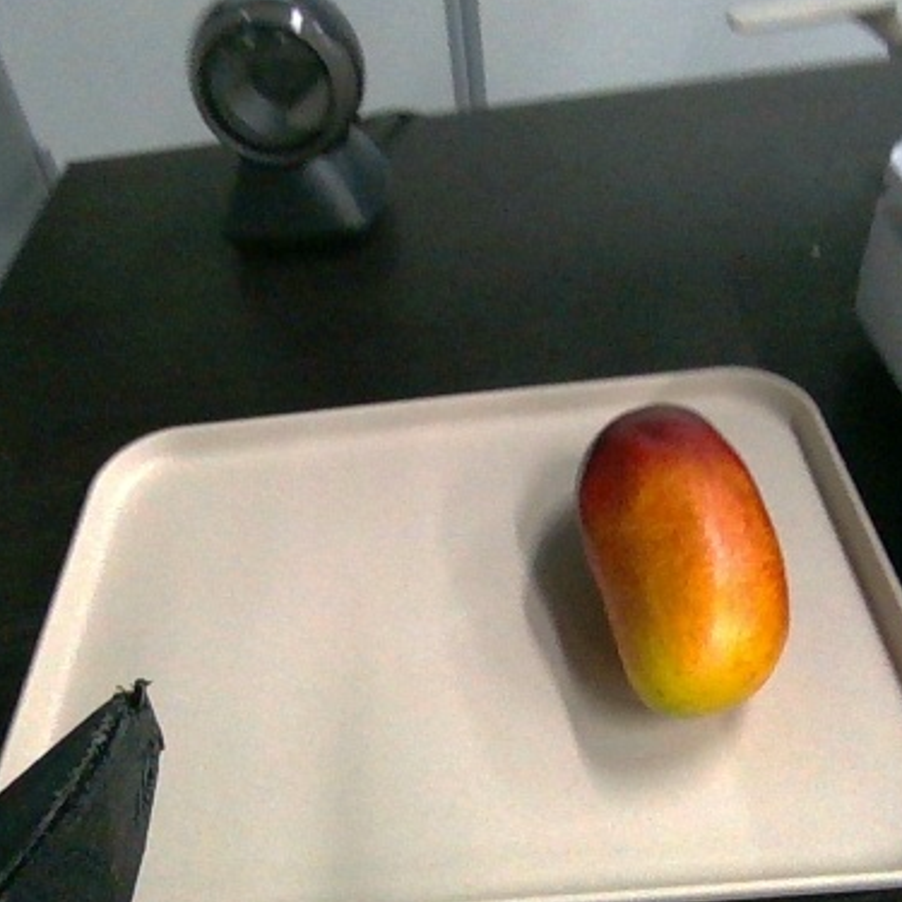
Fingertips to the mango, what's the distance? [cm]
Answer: approximately 20.2 cm
